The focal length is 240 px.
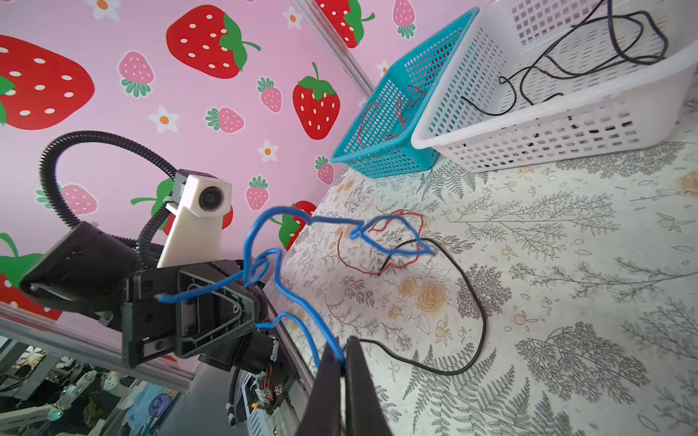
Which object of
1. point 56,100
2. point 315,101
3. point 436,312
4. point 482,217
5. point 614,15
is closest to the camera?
point 436,312

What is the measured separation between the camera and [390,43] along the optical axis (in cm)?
71.7

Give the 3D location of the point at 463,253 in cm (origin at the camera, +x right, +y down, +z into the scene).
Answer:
(15.3, 5.0, 31.5)

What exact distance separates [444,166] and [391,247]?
0.17 metres

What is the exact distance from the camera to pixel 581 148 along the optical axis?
0.26 m

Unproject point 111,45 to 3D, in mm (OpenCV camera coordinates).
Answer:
(-534, -356, 558)

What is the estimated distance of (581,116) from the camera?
220mm

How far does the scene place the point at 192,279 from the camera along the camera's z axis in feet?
0.64

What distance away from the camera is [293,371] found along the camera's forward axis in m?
0.40

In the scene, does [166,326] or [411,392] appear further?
[411,392]

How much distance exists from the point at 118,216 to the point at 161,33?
431 mm

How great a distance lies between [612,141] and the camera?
236mm

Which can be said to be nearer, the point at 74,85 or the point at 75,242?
the point at 75,242

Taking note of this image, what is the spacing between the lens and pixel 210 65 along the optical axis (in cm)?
65.6

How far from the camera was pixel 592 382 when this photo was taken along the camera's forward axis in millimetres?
180

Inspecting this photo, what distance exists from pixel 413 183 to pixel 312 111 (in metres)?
0.48

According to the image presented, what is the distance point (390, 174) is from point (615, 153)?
0.34 metres
